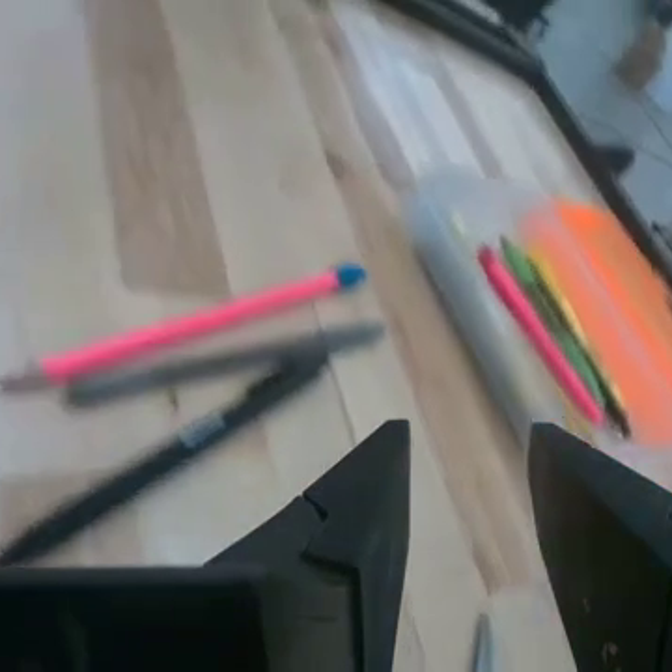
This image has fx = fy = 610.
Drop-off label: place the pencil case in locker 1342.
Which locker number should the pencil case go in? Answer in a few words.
Locker 1342
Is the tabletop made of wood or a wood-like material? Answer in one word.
Yes
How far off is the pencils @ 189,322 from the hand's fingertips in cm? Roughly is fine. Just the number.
17
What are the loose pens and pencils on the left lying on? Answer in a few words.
On the wooden tabletop
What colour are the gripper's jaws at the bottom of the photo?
The gripper's jaws are black.
